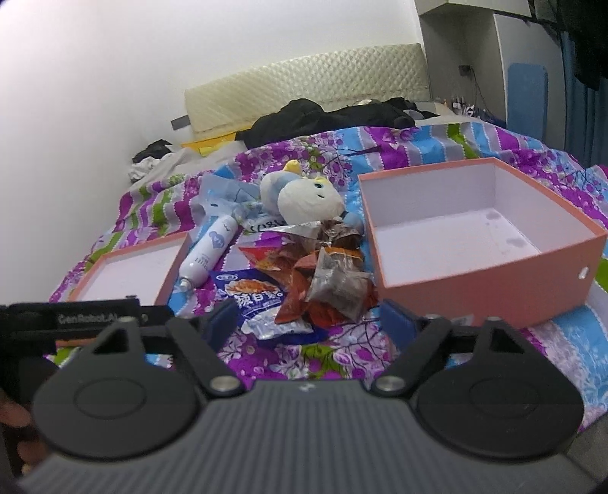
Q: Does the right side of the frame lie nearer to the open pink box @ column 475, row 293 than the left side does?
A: yes
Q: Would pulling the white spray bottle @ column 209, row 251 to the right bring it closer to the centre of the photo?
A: yes
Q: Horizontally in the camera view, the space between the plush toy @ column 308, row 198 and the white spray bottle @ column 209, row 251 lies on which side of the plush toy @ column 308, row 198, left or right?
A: left
